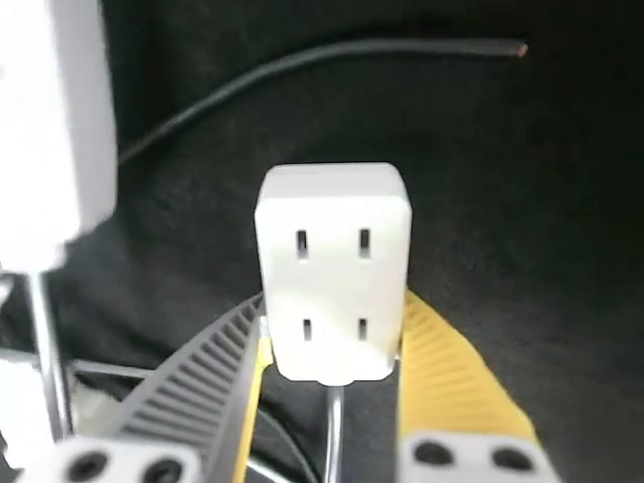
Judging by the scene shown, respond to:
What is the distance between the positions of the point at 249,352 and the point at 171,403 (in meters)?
0.02

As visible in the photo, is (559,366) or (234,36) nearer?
(234,36)

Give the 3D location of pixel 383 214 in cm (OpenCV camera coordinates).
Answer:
(1.4, -0.4, 8.8)

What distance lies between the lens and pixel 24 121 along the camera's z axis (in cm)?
7.3

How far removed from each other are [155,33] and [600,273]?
122 millimetres

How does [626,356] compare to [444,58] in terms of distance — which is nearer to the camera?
[444,58]

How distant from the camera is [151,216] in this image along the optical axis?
0.11 metres

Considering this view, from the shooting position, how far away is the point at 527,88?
9.9cm

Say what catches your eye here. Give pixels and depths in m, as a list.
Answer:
- white outlet socket [332, 252]: 0.092 m

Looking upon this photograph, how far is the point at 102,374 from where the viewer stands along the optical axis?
13.3 centimetres

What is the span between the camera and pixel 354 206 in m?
0.09

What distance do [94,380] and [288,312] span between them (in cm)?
7.1

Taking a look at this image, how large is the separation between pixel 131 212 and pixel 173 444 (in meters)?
0.06

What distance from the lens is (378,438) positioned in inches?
5.77

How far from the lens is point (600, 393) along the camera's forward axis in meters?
0.14

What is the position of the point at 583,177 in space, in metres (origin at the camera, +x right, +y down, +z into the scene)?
(0.064, -0.014, 0.108)

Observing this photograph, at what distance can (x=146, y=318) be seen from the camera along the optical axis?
0.418 feet

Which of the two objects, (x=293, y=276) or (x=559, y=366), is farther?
(x=559, y=366)
